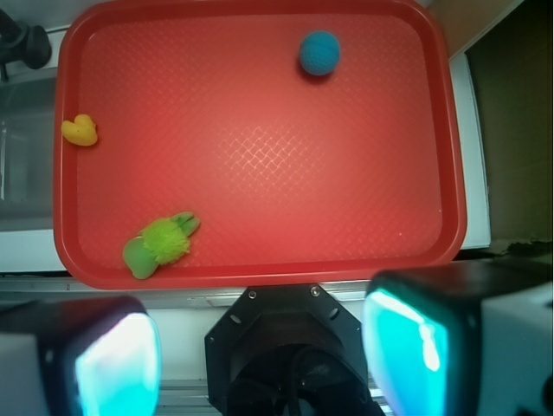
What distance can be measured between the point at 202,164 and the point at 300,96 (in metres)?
0.12

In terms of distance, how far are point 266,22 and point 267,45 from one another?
0.03m

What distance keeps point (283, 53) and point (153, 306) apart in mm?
284

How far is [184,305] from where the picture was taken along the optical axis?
0.893 ft

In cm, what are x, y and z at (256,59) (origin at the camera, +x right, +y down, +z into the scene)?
(-0.7, -15.6, 28.7)

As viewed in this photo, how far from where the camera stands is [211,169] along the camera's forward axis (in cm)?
28.0

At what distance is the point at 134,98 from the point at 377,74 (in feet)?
0.82

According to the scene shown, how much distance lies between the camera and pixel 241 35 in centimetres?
28.9

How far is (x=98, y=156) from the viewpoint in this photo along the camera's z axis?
0.28 m

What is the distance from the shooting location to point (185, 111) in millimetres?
283

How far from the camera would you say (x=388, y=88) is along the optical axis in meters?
0.29

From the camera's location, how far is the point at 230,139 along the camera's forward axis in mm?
282

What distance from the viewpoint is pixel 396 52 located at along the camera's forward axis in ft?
0.95

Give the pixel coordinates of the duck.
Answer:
(80, 130)

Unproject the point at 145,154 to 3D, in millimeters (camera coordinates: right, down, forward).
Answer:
(-116, -57, 280)
